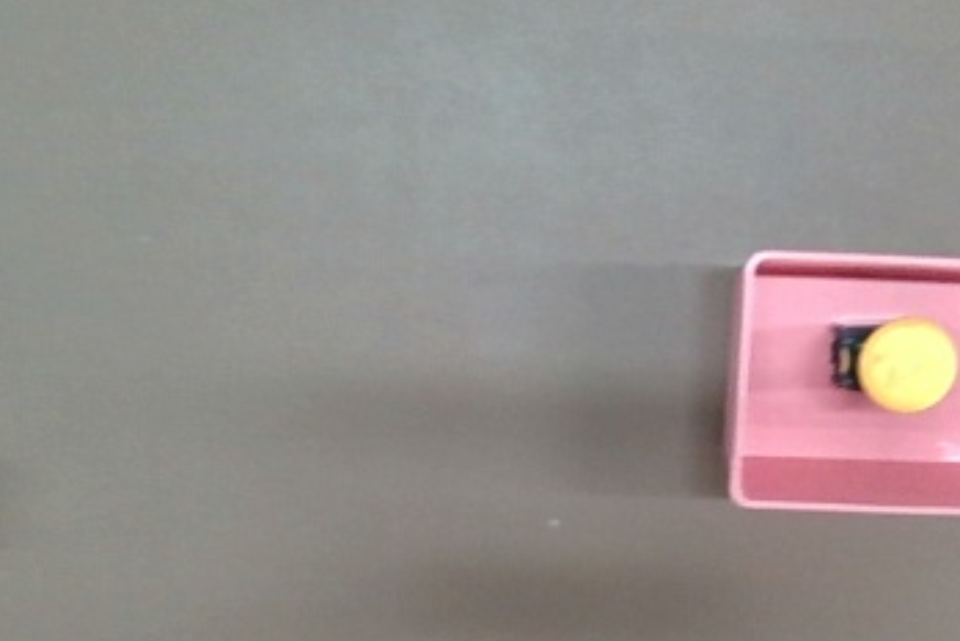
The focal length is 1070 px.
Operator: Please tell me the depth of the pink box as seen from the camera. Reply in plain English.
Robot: The distance between the camera and the pink box comes out to 52.4 centimeters.
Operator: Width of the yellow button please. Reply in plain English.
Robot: The span of the yellow button from edge to edge is 3.8 centimeters.
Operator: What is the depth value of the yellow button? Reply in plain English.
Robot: The camera sees the yellow button at a depth of 43.1 centimeters.
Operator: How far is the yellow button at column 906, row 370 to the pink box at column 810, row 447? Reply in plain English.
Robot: The straight-line distance between the yellow button at column 906, row 370 and the pink box at column 810, row 447 is 10.0 centimeters.
